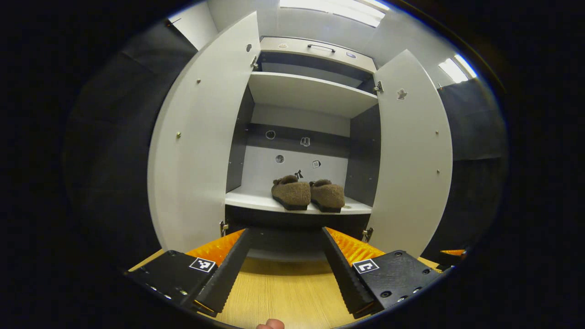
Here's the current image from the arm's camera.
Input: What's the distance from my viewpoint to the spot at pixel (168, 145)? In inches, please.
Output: 4.8 inches.
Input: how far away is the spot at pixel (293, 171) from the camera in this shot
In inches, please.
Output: 26.7 inches.
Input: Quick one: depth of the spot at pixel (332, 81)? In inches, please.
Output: 22.4 inches.
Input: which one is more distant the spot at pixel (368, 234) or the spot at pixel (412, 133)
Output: The spot at pixel (368, 234).
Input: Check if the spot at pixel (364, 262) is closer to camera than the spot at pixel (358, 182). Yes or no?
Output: Yes.
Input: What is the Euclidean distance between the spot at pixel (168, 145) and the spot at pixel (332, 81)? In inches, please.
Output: 28.2 inches.
